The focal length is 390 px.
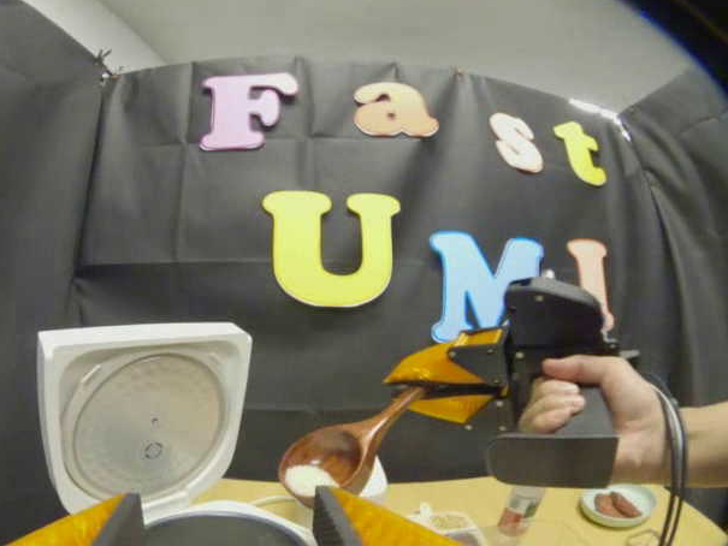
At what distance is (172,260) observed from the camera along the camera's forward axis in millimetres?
898

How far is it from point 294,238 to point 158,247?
36.0 centimetres

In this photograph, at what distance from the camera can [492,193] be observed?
3.734ft

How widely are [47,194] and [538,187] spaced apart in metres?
1.459

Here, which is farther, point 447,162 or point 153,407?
point 447,162

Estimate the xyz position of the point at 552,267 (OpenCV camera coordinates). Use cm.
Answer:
(61.5, -4.3, 112.8)

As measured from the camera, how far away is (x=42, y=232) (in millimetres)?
695

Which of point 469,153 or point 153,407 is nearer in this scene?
point 153,407

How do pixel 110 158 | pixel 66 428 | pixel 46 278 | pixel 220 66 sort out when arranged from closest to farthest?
1. pixel 66 428
2. pixel 46 278
3. pixel 110 158
4. pixel 220 66

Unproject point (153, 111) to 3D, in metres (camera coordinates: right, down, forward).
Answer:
(-0.599, -0.617, 0.991)

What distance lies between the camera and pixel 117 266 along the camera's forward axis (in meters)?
0.852

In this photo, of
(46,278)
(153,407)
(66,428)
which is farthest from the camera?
(46,278)

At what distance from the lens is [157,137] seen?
973 millimetres

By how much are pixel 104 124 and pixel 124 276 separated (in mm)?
603

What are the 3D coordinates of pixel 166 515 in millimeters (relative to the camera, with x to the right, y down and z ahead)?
(-227, 353, 348)

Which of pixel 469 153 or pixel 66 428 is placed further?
pixel 469 153

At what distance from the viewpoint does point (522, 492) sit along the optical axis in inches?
21.30

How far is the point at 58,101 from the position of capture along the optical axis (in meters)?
0.745

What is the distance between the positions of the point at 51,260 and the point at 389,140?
3.346 ft

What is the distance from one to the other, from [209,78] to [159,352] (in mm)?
1139

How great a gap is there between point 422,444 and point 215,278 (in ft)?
2.459

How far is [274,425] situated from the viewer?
0.892 meters

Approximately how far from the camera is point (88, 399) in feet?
0.859
